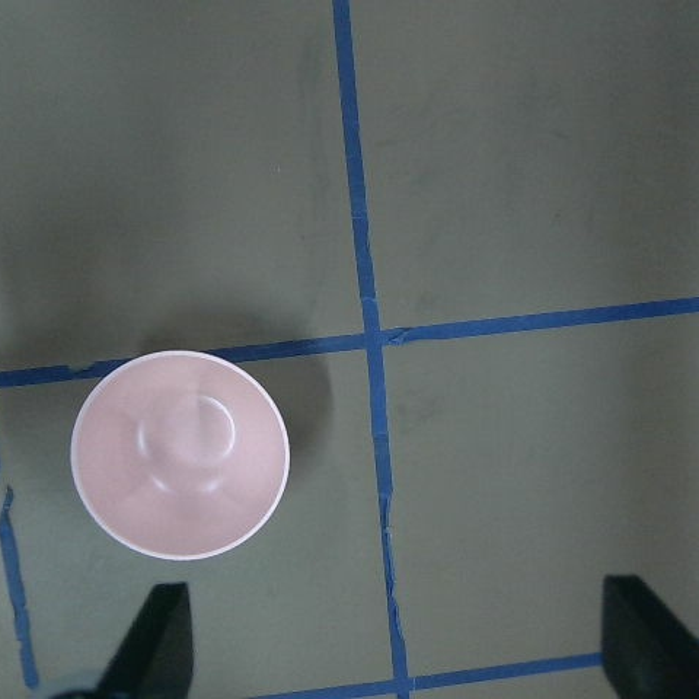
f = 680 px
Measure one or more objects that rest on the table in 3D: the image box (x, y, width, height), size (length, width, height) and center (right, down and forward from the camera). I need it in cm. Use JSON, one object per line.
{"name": "pink bowl", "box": [71, 351, 219, 210], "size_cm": [11.7, 11.5, 5.3], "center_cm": [-9.6, 5.9, 40.3]}

